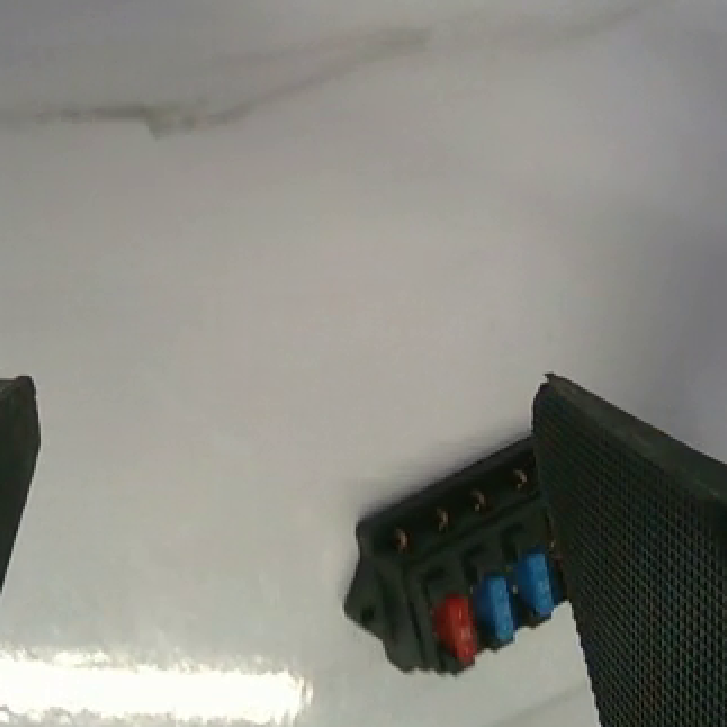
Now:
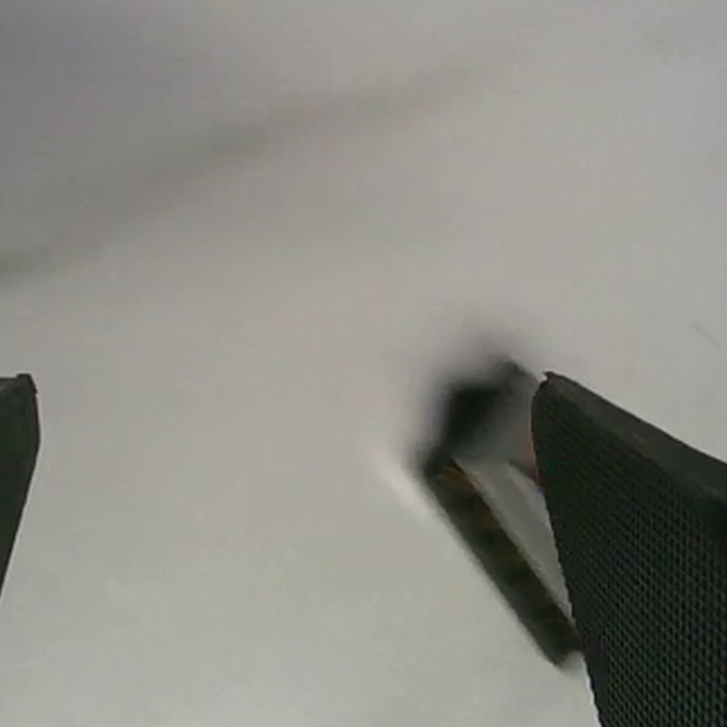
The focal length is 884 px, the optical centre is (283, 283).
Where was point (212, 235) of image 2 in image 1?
[360, 125]
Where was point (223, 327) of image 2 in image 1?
[354, 215]
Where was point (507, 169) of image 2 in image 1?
[631, 118]
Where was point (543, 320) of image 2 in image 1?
[635, 269]
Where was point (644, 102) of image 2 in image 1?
out of view
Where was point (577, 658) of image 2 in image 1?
hidden
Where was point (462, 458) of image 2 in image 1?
hidden
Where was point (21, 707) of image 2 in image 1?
[120, 529]
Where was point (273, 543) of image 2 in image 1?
[362, 426]
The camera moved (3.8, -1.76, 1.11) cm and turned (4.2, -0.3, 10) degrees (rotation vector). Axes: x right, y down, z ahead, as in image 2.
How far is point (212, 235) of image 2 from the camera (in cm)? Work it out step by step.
In image 1: (360, 125)
Lens distortion: small
Without the rotation = (360, 125) rotated by (-4.2, 0.3, -10) degrees = (341, 180)
Shift in x = 341 - 212 = 129 px
Pixels from centre = 341 - 283 = 58 px
Depth = (focal length * move right - pixels from centre * move ahead) / shift = (884 * 3.8 - 58 * 1.11) / 129 = (3359.2 - 64.38) / 129 = 3294.82 / 129 = 25.5 cm
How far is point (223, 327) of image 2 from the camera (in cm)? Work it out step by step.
In image 1: (354, 215)
Lens distortion: small
Without the rotation = (354, 215) rotated by (-4.2, 0.3, -10) degrees = (351, 268)
Shift in x = 351 - 223 = 128 px
Pixels from centre = 351 - 283 = 68 px
Depth = (focal length * move right - pixels from centre * move ahead) / shift = (884 * 3.8 - 68 * 1.11) / 128 = (3359.2 - 75.48) / 128 = 3283.72 / 128 = 25.7 cm
